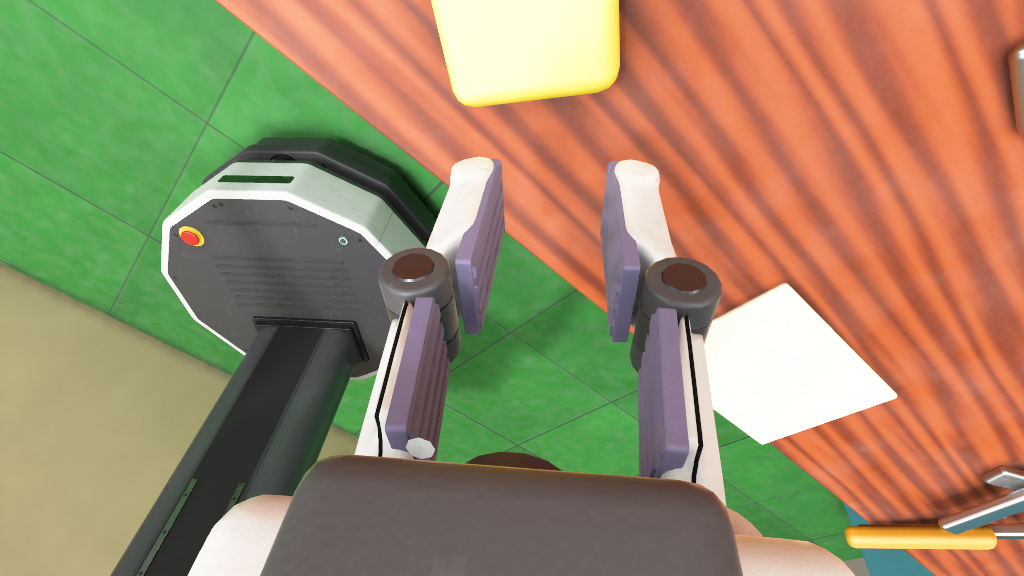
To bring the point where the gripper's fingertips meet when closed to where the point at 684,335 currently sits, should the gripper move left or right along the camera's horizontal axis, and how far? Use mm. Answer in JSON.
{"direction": "right", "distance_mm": 21}

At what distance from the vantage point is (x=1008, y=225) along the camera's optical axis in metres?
0.226

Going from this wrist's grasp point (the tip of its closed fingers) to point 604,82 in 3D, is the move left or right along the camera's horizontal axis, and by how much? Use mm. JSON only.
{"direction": "right", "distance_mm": 21}

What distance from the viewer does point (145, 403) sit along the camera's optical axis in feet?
5.099

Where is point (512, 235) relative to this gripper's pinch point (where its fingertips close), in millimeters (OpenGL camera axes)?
(-10, 11, -122)

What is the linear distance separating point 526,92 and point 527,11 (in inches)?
1.01

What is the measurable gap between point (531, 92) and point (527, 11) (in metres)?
0.026

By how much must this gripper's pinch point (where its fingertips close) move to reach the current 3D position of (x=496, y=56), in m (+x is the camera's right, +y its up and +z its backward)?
(-0.016, 0.061, -0.033)

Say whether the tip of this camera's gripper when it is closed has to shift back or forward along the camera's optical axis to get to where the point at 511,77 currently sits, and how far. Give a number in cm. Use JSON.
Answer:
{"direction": "forward", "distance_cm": 3.8}

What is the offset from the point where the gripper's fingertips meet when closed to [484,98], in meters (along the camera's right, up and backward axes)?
(-0.020, 0.051, -0.044)

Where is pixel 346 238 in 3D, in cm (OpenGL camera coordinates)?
(-31.0, 9.3, -95.0)

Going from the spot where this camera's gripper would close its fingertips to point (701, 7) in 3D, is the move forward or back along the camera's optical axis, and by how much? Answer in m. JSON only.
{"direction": "forward", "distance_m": 0.044}

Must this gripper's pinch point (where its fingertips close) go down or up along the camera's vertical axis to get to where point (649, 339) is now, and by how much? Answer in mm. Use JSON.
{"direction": "down", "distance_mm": 26}

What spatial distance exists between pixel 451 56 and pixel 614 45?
5.4 centimetres

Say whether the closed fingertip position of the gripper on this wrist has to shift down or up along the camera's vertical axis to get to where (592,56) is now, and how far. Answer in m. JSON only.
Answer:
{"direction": "up", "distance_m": 0.059}

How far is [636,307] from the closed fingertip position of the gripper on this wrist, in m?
0.032

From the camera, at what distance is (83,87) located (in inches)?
42.09

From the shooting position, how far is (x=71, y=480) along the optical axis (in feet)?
4.436

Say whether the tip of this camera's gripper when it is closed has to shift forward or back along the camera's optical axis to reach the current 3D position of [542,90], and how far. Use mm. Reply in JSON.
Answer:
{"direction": "forward", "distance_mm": 40}

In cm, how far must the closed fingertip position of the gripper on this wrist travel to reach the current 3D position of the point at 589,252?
12.8
